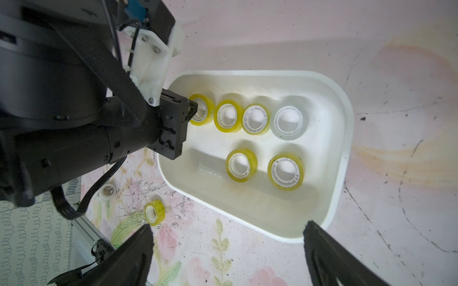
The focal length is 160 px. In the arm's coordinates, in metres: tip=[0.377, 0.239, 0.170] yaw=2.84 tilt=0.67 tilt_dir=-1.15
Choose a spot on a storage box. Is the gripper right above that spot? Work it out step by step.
Storage box: at (347, 124)
Where the gripper would land: (275, 182)
Error right in the picture ≈ 0.072 m
Error up in the picture ≈ 0.065 m
Picture right, in the arm's axes = (cos(yaw), sin(yaw)) = (cos(2.84), sin(2.84)) = (-0.955, 0.297)
Picture up, in the arm's axes = (-sin(yaw), cos(yaw)) = (-0.297, -0.955)
Move = error right × picture right + error up × picture up = 0.072 × (-0.955, 0.297) + 0.065 × (-0.297, -0.955) = (-0.088, -0.041) m
Target = tip + move = (0.377, 0.239) + (-0.088, -0.041) = (0.289, 0.198) m
Length of the move = √((-0.088)² + (-0.041)²) = 0.097 m
Lined up (within 0.02 m)? 0.097 ≥ 0.02, so no
